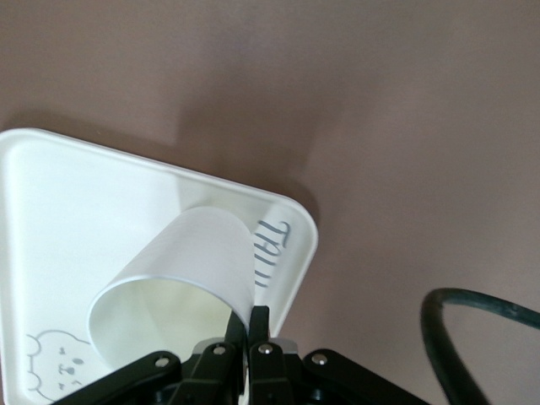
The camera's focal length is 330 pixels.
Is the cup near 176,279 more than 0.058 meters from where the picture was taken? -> Yes
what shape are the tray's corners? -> rounded
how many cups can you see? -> There's just one cup.
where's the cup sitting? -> The white cup is lying on its side on the white tray.
